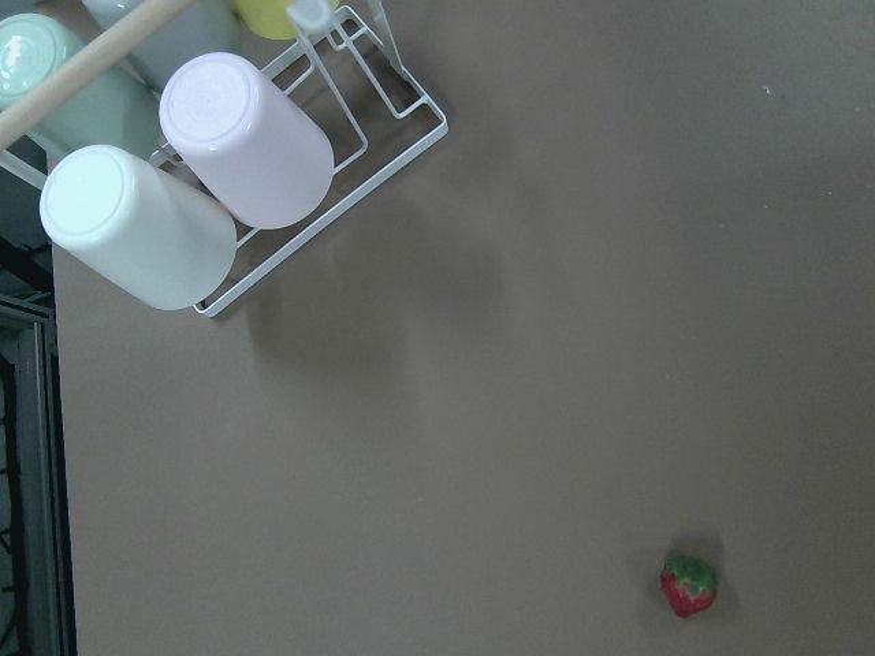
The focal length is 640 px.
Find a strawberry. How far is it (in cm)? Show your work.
Position in the image: (689, 585)
Edge pixels: (689, 555), (689, 615)
Size in pixels = 615 − 555 = 60 px
Physical size ≈ 3.3 cm
Distance from the camera = focal length × physical size / size in pixels = 640 × 3.3 / 60 = 35.2 cm
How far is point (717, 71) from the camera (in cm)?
45.1
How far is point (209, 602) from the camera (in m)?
0.427
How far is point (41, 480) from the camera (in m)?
1.215
